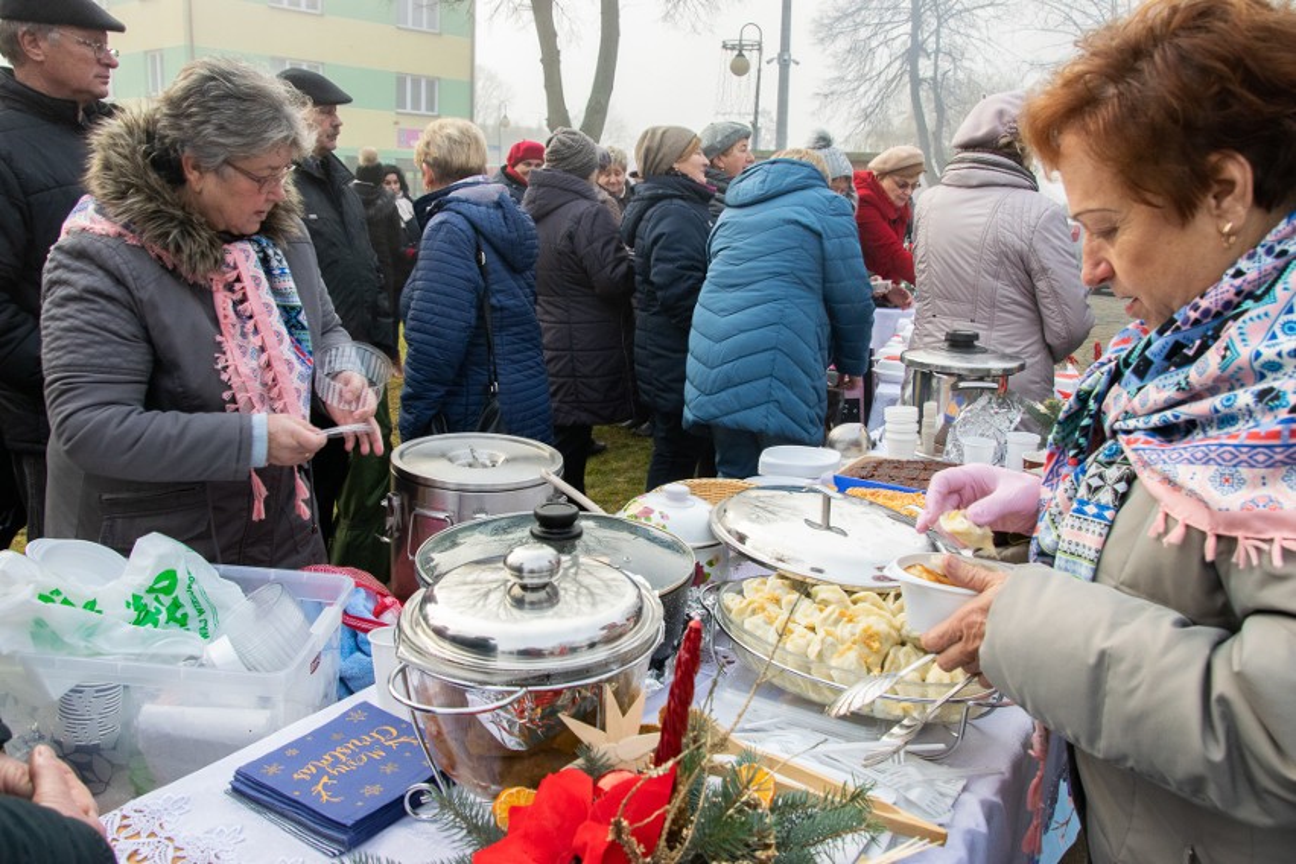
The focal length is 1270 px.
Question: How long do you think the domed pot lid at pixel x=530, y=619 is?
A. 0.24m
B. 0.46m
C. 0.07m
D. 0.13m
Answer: A

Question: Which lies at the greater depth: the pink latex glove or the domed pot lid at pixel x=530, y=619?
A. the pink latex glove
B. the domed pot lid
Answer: A

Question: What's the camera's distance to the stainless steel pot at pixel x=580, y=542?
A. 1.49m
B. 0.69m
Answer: A

